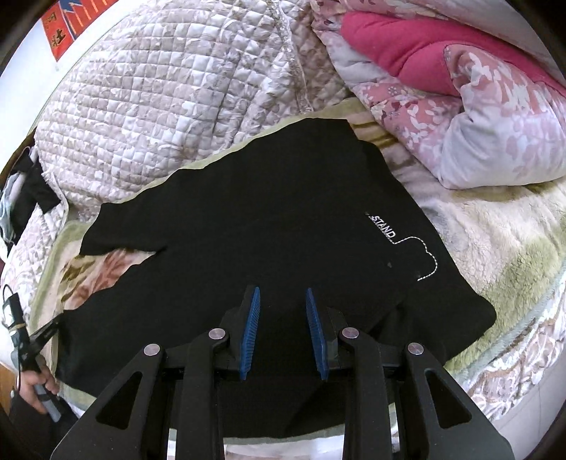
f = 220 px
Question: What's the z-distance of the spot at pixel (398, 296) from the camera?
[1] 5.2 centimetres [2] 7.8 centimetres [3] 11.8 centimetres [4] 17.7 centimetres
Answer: [3] 11.8 centimetres

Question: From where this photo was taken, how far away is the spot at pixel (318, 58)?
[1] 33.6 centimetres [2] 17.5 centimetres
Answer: [1] 33.6 centimetres

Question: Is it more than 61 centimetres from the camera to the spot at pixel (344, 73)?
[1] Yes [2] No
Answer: [2] No

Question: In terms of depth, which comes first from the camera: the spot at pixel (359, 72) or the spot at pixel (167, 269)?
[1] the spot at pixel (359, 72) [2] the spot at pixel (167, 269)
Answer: [2] the spot at pixel (167, 269)

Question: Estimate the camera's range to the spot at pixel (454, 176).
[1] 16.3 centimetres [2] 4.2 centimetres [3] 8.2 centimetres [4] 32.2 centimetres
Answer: [1] 16.3 centimetres

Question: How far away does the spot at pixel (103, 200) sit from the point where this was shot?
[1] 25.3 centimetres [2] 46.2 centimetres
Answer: [2] 46.2 centimetres

